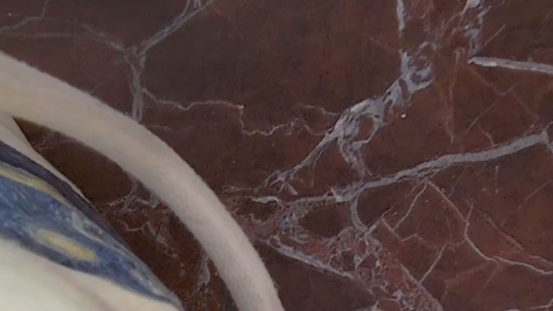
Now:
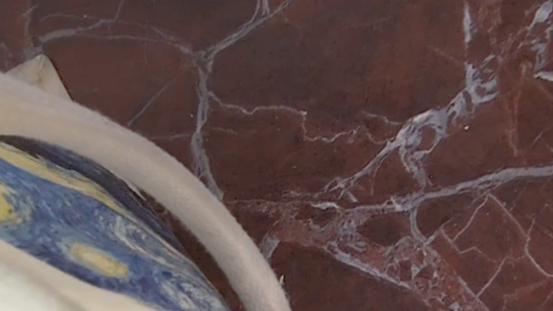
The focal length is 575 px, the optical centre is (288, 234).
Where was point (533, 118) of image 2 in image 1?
[468, 103]
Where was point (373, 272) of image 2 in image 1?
[317, 264]
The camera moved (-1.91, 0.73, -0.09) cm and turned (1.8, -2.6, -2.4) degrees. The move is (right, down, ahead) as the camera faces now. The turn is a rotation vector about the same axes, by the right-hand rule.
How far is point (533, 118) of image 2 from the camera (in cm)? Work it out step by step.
In image 1: (468, 103)
Lens distortion: small, but non-square pixels can throw off triangulation
Depth by eye ≈ 33.1 cm
